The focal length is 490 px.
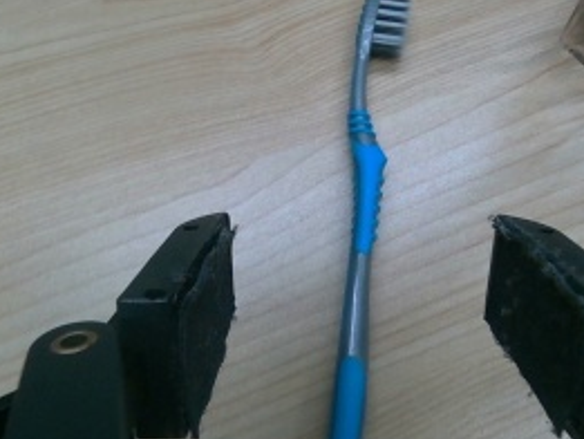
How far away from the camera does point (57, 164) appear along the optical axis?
17.8 centimetres

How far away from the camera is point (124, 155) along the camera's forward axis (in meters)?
0.177

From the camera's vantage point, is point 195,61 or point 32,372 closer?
point 32,372

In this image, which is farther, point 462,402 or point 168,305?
point 462,402

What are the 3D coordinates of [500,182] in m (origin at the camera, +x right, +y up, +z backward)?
(0.070, 0.012, -0.160)

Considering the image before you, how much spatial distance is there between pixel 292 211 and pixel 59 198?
0.268 ft

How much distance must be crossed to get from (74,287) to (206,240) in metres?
0.090

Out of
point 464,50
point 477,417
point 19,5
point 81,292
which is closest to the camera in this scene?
point 477,417

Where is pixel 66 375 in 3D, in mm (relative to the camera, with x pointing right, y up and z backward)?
(-29, -20, -63)

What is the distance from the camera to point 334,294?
15.2cm

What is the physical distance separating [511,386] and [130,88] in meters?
0.166

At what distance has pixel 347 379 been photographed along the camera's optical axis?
0.131m

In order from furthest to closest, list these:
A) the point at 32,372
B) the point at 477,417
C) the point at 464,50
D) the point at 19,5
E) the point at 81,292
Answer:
1. the point at 19,5
2. the point at 464,50
3. the point at 81,292
4. the point at 477,417
5. the point at 32,372

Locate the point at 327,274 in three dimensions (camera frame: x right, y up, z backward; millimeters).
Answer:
(12, -17, -154)

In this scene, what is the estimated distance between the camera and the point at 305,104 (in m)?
0.178

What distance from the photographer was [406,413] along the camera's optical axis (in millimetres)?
137

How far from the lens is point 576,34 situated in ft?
0.519

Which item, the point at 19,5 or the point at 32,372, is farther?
the point at 19,5

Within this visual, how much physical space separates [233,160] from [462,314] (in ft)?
0.301

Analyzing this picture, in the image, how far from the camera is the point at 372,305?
0.490 feet

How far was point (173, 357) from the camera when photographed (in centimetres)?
7.3

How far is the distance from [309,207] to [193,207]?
0.130 ft

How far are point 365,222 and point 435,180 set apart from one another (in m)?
0.033
